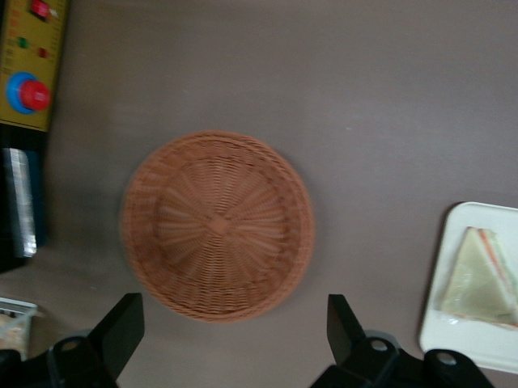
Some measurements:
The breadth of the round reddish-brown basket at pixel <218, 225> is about 0.293 metres.
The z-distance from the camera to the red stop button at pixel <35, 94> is 0.448 metres.
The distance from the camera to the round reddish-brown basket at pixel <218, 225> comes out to 0.517 metres.
